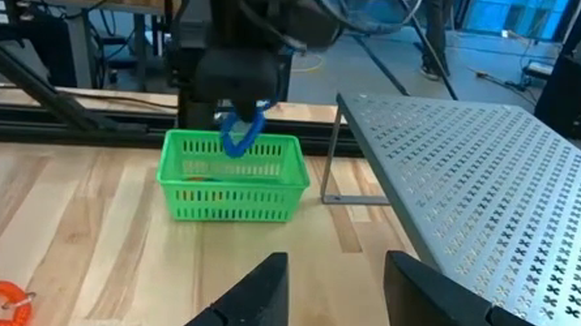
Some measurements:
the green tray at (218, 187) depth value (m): 0.425
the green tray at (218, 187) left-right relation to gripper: left
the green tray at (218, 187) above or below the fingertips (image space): above
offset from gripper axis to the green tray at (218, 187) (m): left: 0.098, down: 0.076
